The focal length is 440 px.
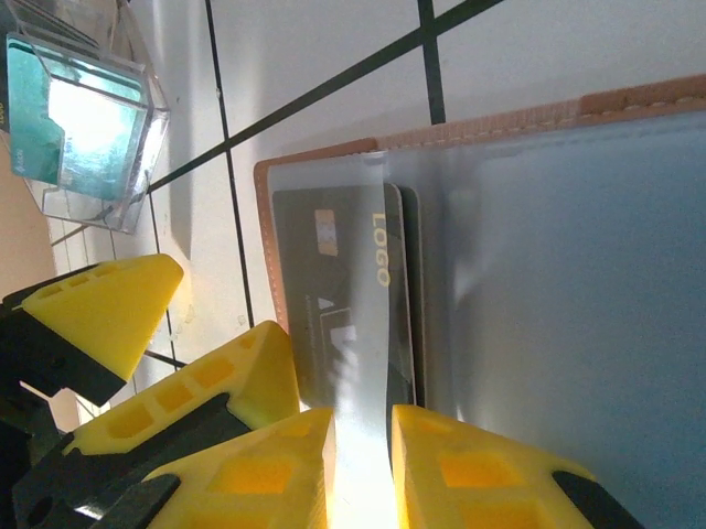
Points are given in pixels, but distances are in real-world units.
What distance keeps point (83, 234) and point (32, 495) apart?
354mm

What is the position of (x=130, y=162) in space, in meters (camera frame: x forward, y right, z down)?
(0.230, -0.118, -0.057)

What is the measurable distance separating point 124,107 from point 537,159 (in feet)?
0.656

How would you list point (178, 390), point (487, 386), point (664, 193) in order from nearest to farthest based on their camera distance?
point (664, 193)
point (487, 386)
point (178, 390)

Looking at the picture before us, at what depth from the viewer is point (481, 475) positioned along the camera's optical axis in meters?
0.071

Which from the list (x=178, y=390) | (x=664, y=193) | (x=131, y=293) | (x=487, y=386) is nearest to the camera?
(x=664, y=193)

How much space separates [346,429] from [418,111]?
8.7cm

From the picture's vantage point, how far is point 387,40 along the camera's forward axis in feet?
0.341

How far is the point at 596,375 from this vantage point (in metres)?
0.071

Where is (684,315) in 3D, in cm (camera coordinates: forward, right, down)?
(6.1, 4.7, 0.7)

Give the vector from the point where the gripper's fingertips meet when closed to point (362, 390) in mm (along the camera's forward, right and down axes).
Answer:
(21, 0, -3)

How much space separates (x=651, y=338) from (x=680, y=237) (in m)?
0.015

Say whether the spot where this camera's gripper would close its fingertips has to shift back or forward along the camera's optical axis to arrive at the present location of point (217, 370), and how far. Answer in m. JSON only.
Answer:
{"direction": "forward", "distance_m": 0.028}

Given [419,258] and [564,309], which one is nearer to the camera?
[564,309]

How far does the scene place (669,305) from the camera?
62mm

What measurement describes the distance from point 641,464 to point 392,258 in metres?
0.058

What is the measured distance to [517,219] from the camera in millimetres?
79

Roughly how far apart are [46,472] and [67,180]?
0.623 feet

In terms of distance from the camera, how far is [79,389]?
197 mm

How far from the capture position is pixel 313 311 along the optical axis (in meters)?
0.125

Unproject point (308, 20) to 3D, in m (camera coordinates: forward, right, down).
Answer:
(0.125, -0.013, -0.072)

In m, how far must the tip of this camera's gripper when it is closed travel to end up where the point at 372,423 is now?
0.022

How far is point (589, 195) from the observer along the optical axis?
69 millimetres

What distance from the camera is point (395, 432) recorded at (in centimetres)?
8.6

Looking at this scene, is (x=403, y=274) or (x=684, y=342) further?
(x=403, y=274)

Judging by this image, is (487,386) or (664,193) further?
(487,386)

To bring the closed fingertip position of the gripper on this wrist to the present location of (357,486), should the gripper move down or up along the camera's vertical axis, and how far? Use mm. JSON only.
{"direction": "down", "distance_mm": 29}
